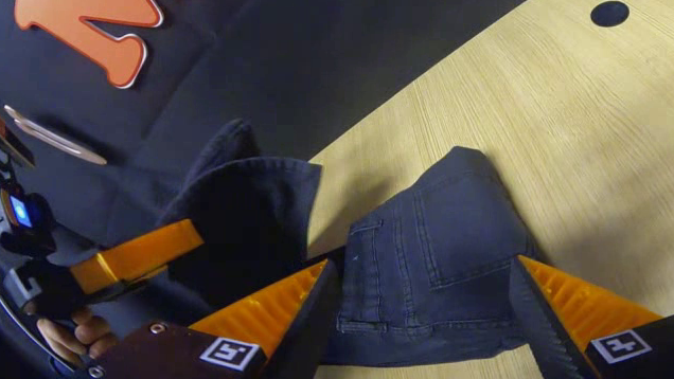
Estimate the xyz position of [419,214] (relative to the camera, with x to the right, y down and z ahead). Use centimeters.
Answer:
(8.0, 2.9, 32.9)

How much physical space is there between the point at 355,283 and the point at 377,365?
0.116 meters

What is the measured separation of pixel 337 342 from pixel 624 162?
0.382 m

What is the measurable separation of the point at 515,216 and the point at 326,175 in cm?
39.9

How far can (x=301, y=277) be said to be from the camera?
0.143m

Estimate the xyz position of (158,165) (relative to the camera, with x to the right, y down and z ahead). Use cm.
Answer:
(-41.6, -3.9, 70.8)

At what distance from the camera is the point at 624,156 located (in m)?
0.216

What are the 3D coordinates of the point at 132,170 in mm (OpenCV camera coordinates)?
(-507, -21, 729)

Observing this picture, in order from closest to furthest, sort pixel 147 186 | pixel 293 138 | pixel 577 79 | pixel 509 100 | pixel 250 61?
pixel 577 79
pixel 509 100
pixel 250 61
pixel 293 138
pixel 147 186

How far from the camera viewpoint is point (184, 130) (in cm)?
59.8

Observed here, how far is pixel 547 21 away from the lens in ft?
1.113

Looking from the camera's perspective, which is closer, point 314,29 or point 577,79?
point 577,79

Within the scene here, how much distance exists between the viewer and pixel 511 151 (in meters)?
0.326

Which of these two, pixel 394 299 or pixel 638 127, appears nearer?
pixel 638 127

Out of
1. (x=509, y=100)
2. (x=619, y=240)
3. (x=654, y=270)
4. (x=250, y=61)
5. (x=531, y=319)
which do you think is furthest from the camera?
(x=250, y=61)

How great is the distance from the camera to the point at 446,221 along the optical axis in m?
0.298

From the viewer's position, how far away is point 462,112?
1.345 ft

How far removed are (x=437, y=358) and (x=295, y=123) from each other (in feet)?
1.557

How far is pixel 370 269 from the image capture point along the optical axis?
364 mm

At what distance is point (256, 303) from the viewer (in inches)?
4.83

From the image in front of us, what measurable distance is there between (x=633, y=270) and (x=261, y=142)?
614 millimetres

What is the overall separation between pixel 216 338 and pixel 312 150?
0.602 metres

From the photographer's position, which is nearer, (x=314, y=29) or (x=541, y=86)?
(x=541, y=86)
